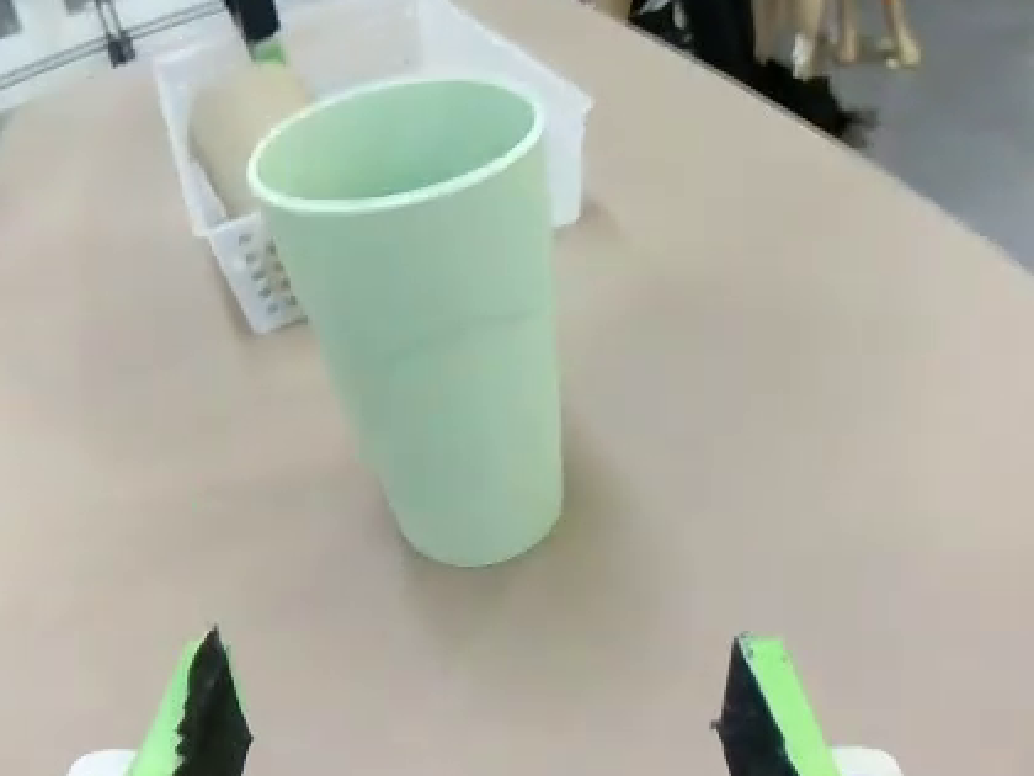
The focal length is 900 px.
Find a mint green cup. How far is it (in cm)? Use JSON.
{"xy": [427, 274], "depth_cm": 23.2}
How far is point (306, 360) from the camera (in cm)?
43.7
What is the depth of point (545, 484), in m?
0.312
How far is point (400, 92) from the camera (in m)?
0.278
